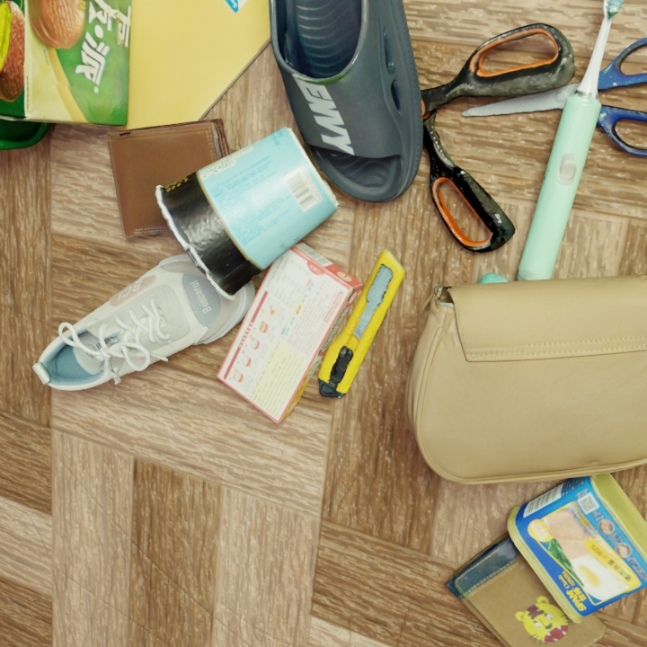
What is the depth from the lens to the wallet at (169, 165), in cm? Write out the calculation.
Opposite edges: (112, 170), (229, 152)
Physical size across the line of sight ~ 10.8 cm
Apparent size = sqrt((229 - 112)**2 + (170 - 152)**2) = 118 px
Focal length ~ 820 px
Depth = focal length * physical size / apparent size = 820 * 10.8 / 118 = 75.1 cm
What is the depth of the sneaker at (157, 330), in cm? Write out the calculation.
Opposite edges: (37, 376), (252, 283)
Physical size across the line of sight ~ 22.0 cm
Apparent size = sqrt((252 - 37)**2 + (376 - 283)**2) = 234 px
Depth = focal length * physical size / apparent size = 820 * 22.0 / 234 = 77.1 cm
